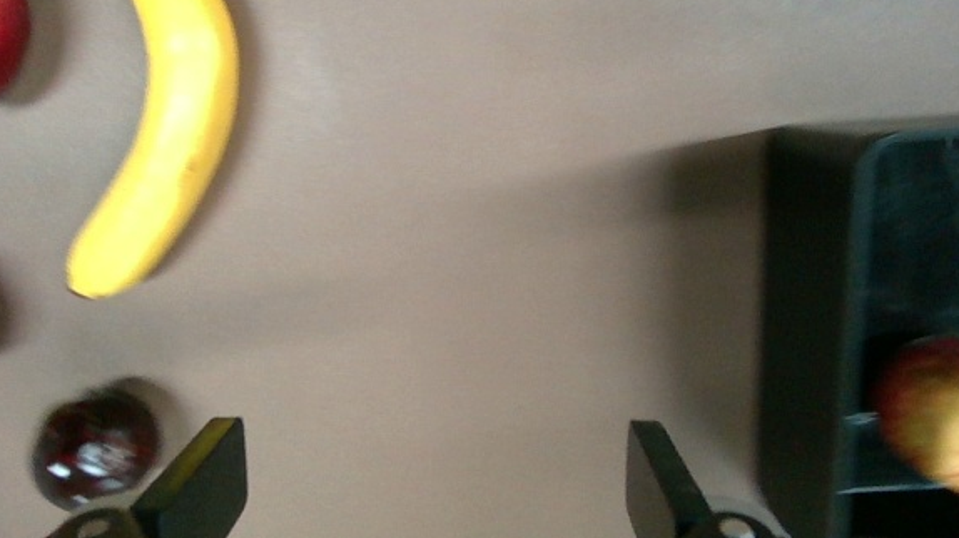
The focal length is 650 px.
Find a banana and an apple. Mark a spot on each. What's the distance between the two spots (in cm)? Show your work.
Banana: pixel (149, 201), depth ≈ 30.9 cm
Apple: pixel (941, 390), depth ≈ 31.2 cm
Offset in the image plane ≈ 39.4 cm
Depth offset = 31.2 − 30.9 = 0.3 cm
Distance = √(offset in the image plane² + depth offset²) = √(39.4² + 0.3²) = 39.4 cm
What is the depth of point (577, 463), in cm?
38.2
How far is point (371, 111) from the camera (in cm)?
33.4
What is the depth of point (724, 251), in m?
0.351
